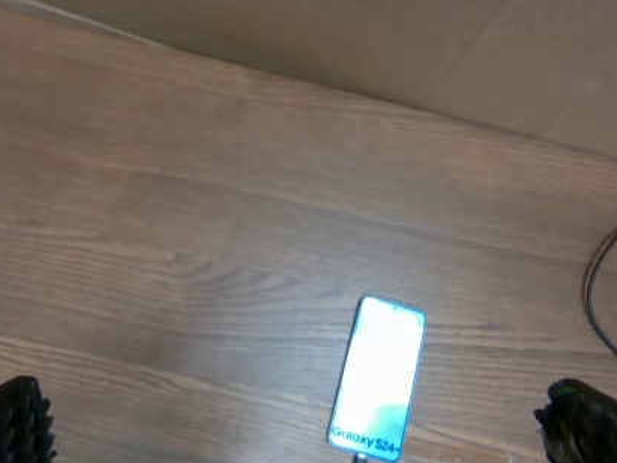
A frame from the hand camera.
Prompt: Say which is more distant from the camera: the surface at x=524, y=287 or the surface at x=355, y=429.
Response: The surface at x=524, y=287.

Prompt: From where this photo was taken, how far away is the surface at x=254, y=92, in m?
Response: 0.603 m.

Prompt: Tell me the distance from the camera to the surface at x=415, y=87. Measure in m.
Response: 0.603 m.

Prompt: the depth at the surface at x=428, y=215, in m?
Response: 0.590 m.

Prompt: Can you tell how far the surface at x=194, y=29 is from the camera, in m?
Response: 0.590 m.

